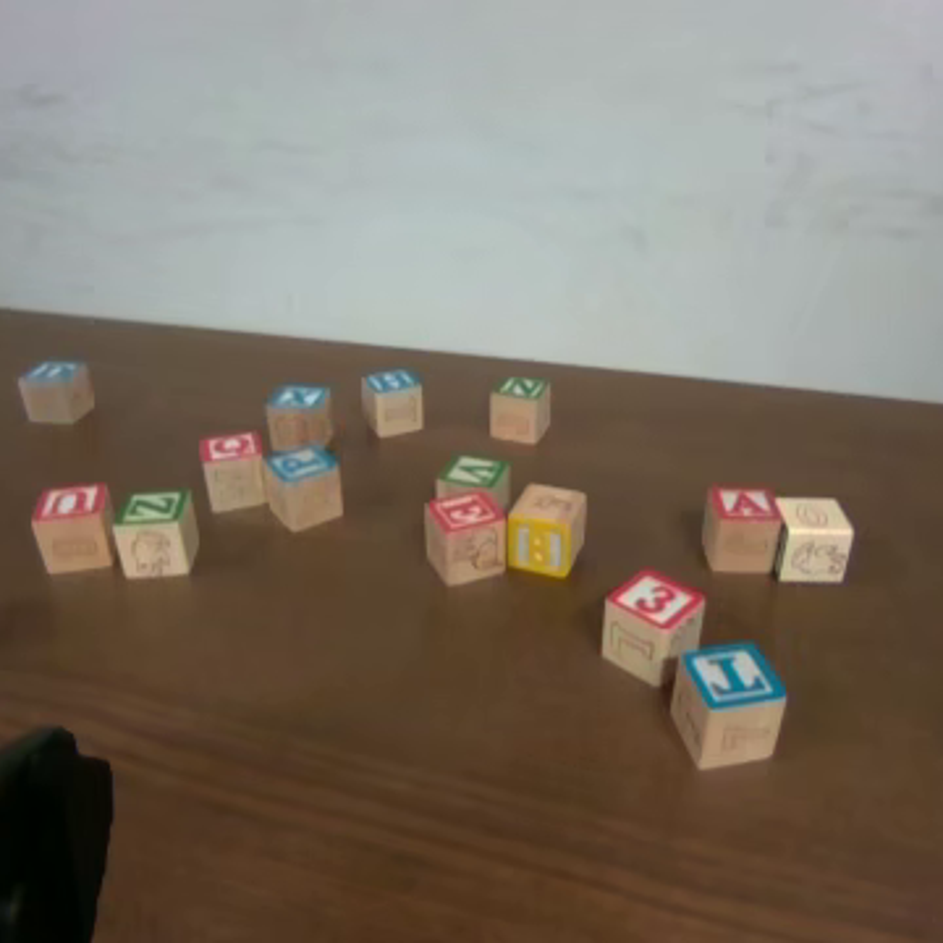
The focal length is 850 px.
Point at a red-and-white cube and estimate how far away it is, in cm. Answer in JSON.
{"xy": [656, 611], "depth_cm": 34.0}
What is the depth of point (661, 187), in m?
0.56
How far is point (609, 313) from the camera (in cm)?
61.4
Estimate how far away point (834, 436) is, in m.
0.54
